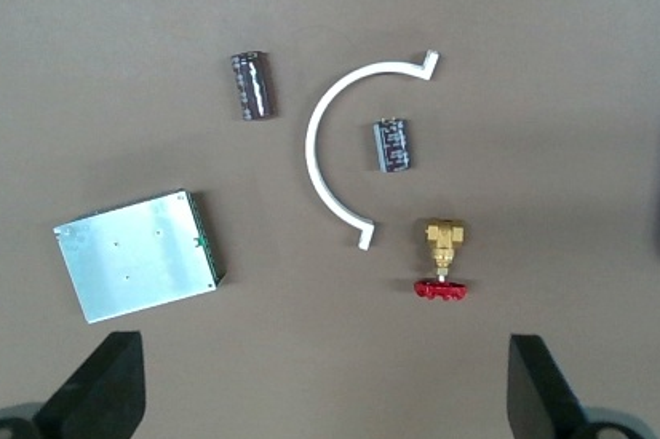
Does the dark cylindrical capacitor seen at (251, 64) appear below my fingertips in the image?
No
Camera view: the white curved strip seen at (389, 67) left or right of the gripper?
Right
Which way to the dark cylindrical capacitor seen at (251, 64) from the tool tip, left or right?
Left
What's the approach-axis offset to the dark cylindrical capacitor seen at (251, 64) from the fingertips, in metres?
0.417m
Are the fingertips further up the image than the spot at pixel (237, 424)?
Yes
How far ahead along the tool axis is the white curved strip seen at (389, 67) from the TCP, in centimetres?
41.8cm
